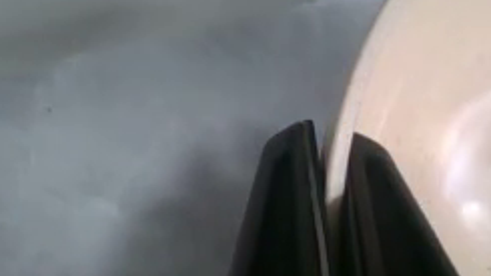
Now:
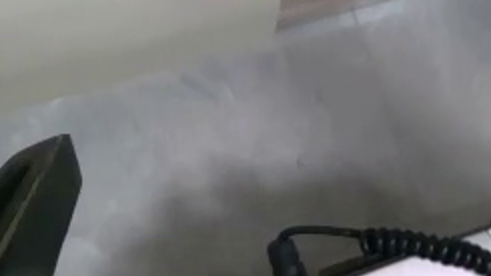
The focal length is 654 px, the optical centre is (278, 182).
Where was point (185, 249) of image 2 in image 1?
[208, 214]
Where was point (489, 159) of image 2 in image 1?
out of view
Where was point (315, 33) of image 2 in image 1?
out of view
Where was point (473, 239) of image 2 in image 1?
out of view
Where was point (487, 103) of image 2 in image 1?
out of view
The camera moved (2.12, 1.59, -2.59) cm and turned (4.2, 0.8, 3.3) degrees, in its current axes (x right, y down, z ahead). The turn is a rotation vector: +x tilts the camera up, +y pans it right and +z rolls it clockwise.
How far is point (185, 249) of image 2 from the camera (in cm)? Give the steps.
In image 1: (208, 214)
Lens distortion: small
Corrected for the turn = (208, 214) rotated by (-4.2, -0.8, -3.3) degrees = (202, 267)
Disparity in y = 267 - 249 = 18 px
Pixels from centre = 267 - 182 = 85 px
Depth = (focal length * move down - pixels from centre * move ahead) / disparity = (654 * 1.59 - 85 * (-2.59)) / 18 = (1039.86 - (-220.15)) / 18 = 1260.01 / 18 = 70.0 cm
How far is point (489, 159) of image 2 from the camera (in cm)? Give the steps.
In image 1: out of view, so can't triangulate
Estimated depth: about 76.7 cm
